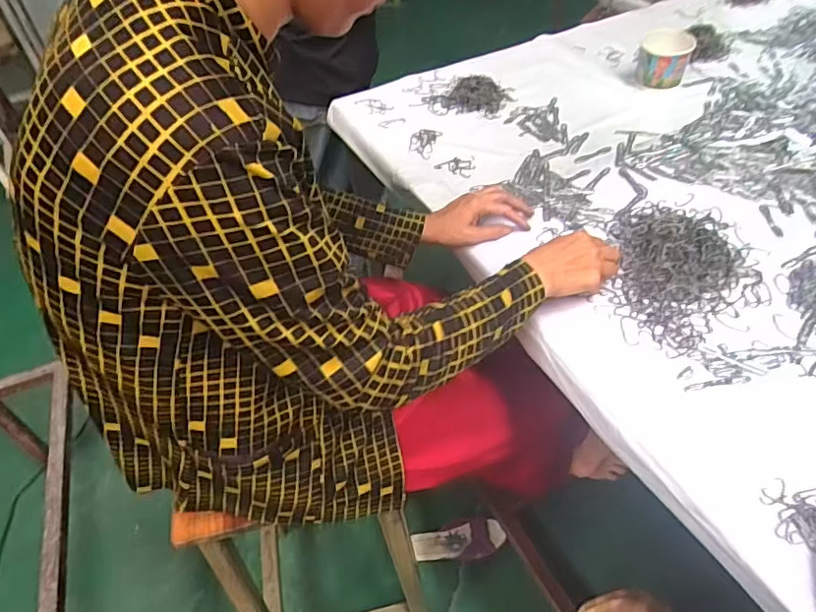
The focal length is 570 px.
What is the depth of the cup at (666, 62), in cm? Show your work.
Edges: (666, 28), (666, 89)
True size ≈ 10.9 cm
Size in the image = 89 − 28 = 61 px
Depth = focal length × true size ÷ size in the image = 570 × 10.9 ÷ 61 = 101.9 cm
